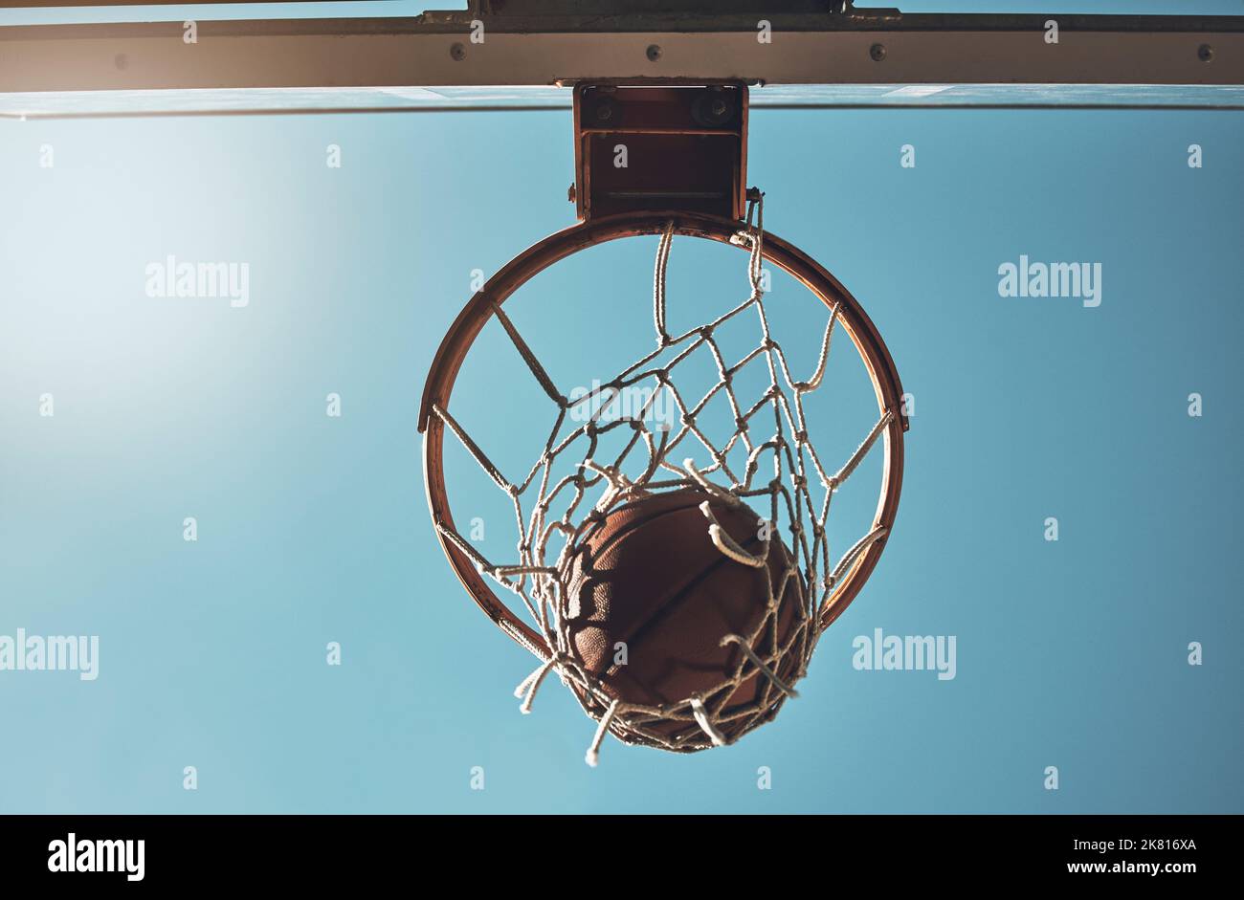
Tell me how wide the basketball located at (679, 605) is. Round it. 23 centimetres.
Can you estimate how wide the hoop mounting plate actually is? Round it. 17 centimetres.
is the white net rope thinner than 60 centimetres across
(yes/no) Yes.
